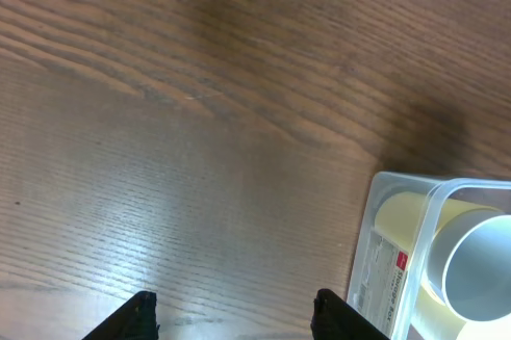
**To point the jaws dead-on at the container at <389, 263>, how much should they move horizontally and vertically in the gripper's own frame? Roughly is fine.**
right: 12 cm, down: 9 cm

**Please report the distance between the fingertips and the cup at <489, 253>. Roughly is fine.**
24 cm

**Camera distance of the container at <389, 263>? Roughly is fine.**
26 cm

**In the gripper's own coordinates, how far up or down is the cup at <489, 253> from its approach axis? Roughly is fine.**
down: 8 cm

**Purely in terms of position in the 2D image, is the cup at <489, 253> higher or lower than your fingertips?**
higher

